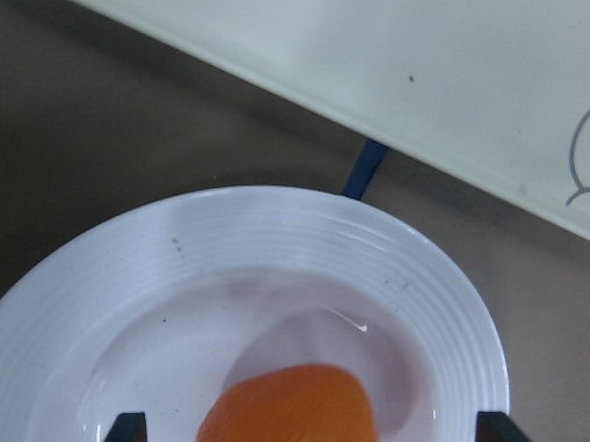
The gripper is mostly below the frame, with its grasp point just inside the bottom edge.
**Question:** Give the two-axis move, ignoring depth, that centers the gripper on the plate @ <197, 292>. Write numbers in words.
**Answer:** Left: four centimetres; up: three centimetres

**Question:** gripper pushed 8 centimetres where it points... still short of the plate @ <197, 292>?
**Answer:** No

